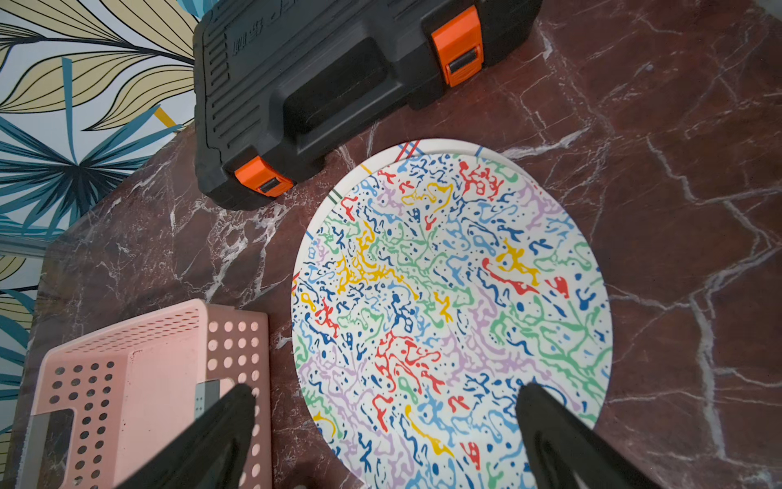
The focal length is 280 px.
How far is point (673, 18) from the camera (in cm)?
21.2
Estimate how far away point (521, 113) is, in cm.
24.5
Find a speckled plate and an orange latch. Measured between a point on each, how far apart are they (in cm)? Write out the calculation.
Speckled plate: at (449, 302), depth ≈ 22.3 cm
Orange latch: at (457, 38), depth ≈ 22.1 cm
Gap across the image ≈ 19.9 cm
Depth gap = 22.3 − 22.1 = 0.2 cm
Straight-line distance = √(gap across the image² + depth gap²) = √(19.9² + 0.2²) = 19.9 cm
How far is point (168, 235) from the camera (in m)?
0.437
